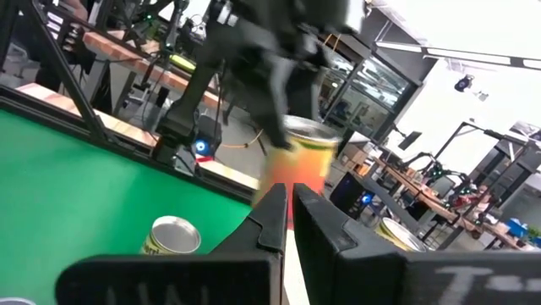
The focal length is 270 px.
Query: What's the additional depth of pixel x=409, y=185 compared with pixel x=311, y=142? (Unit: feet)
Result: 9.7 feet.
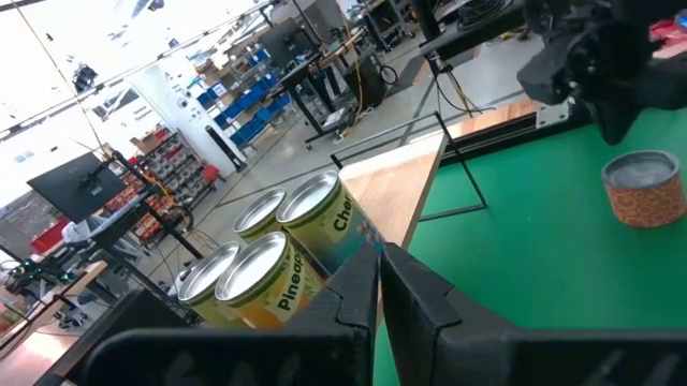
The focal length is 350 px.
Query: What's the additional depth of pixel x=229, y=227 compared with pixel x=94, y=338? (Unit: feet)
Result: 5.9 feet.
